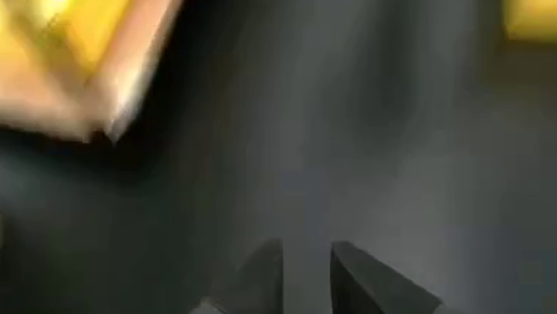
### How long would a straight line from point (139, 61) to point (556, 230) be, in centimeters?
27.5 cm

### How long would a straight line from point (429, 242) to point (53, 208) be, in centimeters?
23.6 cm

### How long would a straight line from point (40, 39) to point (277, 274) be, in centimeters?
20.7 cm

